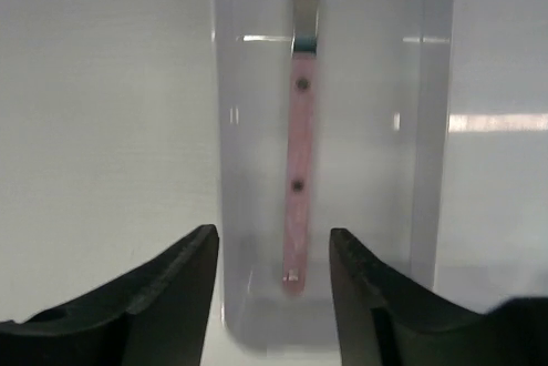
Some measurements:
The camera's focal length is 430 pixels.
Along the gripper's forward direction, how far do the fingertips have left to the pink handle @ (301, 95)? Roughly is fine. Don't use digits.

seventy-three millimetres

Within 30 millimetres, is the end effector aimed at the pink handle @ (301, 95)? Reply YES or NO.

YES

